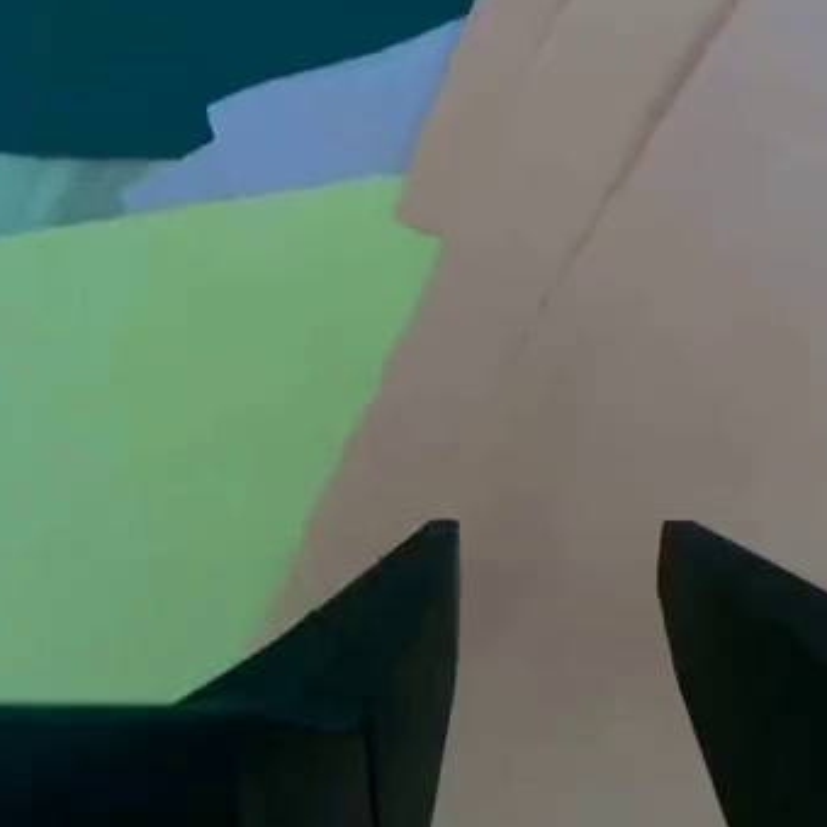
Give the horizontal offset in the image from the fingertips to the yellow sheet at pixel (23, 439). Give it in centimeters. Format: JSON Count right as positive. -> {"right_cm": -8.4}
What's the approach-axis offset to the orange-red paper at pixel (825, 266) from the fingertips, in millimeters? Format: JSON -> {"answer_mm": 37}
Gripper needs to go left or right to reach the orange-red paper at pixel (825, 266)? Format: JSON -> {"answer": "right"}
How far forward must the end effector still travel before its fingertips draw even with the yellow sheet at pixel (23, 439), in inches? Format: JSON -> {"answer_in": 1.0}
